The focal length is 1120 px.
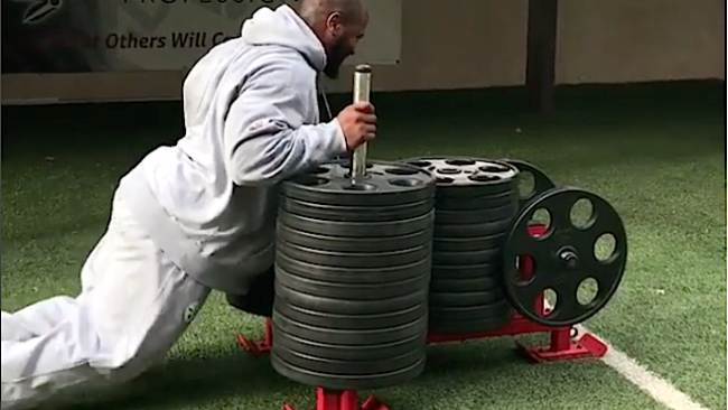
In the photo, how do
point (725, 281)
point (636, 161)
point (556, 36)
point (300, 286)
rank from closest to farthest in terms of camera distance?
1. point (300, 286)
2. point (725, 281)
3. point (636, 161)
4. point (556, 36)

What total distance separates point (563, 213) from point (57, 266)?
1.55 meters

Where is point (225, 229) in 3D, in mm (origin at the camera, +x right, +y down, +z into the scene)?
(-280, 49, 2277)

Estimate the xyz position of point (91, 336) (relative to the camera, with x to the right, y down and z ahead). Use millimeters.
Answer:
(-554, 267, 2281)

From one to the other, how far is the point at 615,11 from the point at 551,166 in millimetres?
2529

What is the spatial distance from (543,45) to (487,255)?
370cm

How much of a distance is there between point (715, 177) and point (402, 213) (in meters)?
2.83

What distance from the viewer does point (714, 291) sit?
123 inches

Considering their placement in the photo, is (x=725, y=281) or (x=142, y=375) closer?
(x=142, y=375)

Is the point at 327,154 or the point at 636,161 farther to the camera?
the point at 636,161

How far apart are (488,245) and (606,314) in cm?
70

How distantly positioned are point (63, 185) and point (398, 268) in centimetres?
254

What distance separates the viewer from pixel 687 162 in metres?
4.77

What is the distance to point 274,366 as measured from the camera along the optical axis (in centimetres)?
220

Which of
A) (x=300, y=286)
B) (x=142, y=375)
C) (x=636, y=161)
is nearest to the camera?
(x=300, y=286)

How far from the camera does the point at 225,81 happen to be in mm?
2182

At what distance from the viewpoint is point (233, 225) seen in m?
2.28

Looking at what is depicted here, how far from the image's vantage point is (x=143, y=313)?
232 cm

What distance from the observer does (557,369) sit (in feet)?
8.57

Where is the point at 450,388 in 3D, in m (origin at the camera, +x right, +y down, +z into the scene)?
(0.19, 0.41, 2.50)

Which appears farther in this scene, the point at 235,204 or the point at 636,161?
the point at 636,161

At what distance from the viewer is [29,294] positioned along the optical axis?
289cm

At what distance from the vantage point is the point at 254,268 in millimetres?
2365
